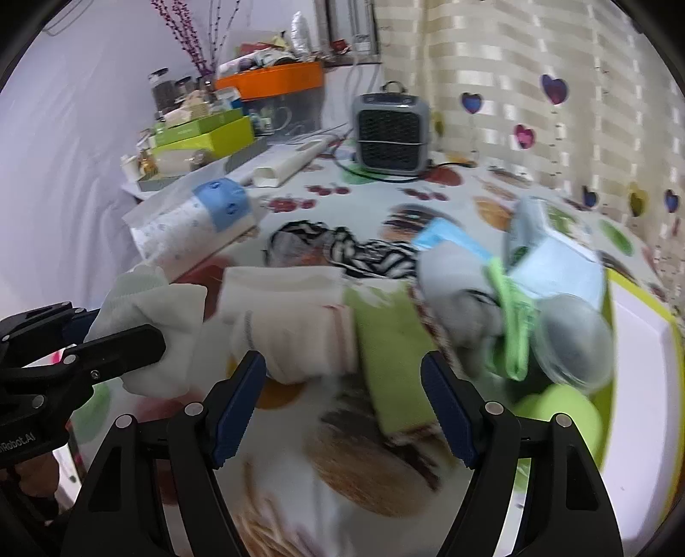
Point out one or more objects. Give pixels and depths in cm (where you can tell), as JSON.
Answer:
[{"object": "pale blue pack", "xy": [557, 265], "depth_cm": 15.5}, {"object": "green cloth roll", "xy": [390, 356], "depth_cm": 14.6}, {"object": "rolled cream sock", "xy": [291, 326], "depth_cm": 15.2}, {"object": "grey sock", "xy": [454, 291], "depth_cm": 15.3}, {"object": "yellow-green tray", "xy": [642, 343]}, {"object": "green jar", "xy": [574, 408]}]

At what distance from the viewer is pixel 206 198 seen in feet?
0.836

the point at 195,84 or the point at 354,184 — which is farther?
the point at 195,84

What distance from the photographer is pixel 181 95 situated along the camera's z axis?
0.686m

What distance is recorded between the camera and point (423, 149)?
13.42 inches

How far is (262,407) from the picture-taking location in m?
0.162

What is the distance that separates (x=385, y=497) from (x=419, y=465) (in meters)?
0.029

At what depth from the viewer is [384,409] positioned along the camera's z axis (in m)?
0.131

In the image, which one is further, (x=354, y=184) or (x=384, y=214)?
(x=354, y=184)

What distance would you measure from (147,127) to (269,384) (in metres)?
1.078

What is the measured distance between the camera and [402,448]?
5.37 inches

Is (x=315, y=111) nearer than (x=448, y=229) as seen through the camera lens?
No

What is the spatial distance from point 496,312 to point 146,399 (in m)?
0.272

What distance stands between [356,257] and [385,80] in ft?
1.640

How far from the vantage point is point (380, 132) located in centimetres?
33.5

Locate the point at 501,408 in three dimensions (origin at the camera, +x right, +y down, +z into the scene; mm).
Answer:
(53, 40, 68)

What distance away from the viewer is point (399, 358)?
144 mm

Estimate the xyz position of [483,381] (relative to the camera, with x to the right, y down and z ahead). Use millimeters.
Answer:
(102, 67, 159)
